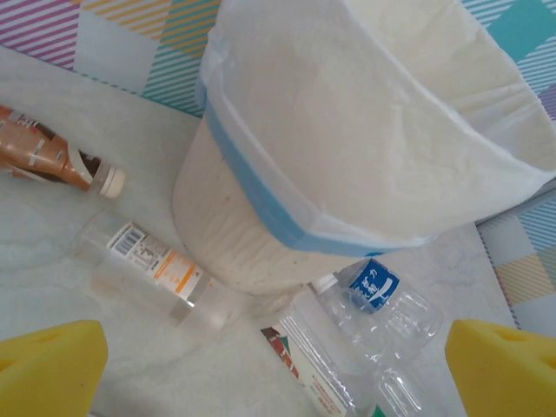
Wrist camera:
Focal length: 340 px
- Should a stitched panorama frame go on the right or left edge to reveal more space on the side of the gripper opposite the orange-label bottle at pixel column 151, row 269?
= right
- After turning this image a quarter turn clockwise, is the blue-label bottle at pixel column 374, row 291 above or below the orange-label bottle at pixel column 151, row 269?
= below
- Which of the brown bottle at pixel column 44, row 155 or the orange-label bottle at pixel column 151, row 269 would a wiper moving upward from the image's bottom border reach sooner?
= the orange-label bottle
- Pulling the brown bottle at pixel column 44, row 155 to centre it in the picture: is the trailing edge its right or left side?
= left
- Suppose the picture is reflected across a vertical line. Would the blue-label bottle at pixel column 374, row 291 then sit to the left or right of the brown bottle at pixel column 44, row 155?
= left
